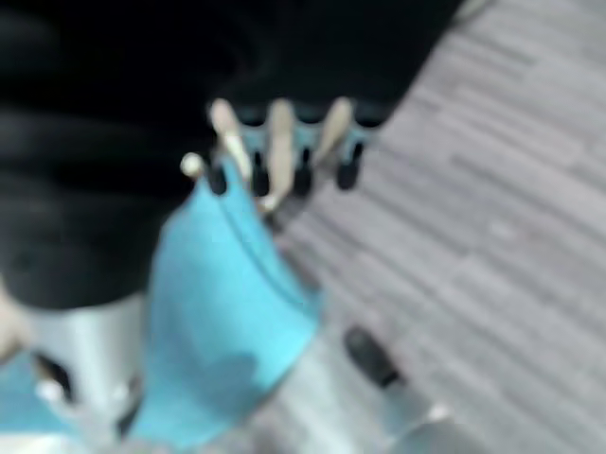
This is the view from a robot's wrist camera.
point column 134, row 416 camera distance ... 17.9 centimeters.
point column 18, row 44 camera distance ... 6.1 centimeters.
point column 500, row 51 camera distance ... 82.0 centimeters.
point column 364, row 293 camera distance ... 62.5 centimeters.
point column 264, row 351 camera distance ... 49.1 centimeters.
